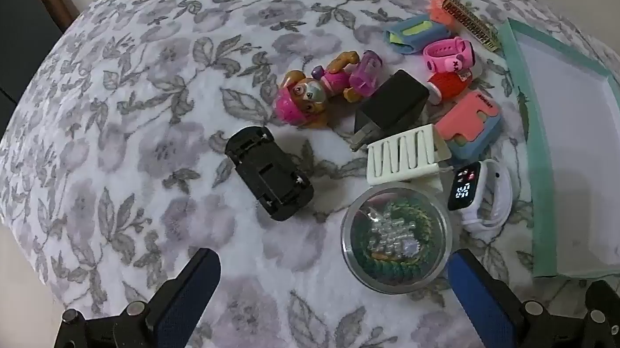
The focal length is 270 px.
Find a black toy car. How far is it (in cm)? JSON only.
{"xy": [283, 190], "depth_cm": 16.9}
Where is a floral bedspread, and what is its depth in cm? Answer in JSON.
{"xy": [112, 175], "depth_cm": 19.8}
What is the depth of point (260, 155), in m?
0.181
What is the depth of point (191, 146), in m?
0.209
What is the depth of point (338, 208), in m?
0.192
